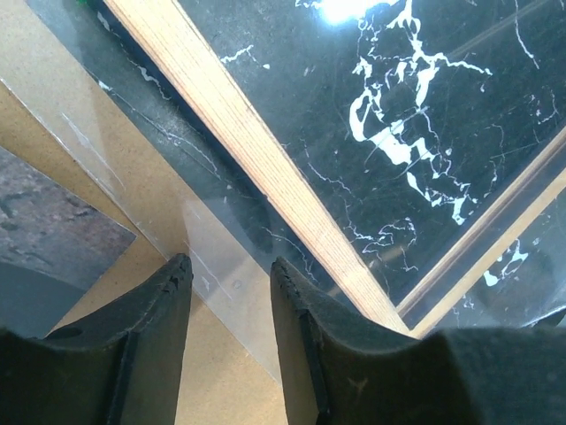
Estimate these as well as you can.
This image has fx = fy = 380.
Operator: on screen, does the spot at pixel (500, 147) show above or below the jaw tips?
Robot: Above.
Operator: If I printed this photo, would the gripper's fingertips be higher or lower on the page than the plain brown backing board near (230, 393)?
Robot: Higher.
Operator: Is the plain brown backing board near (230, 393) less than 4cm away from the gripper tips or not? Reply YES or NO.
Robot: NO.
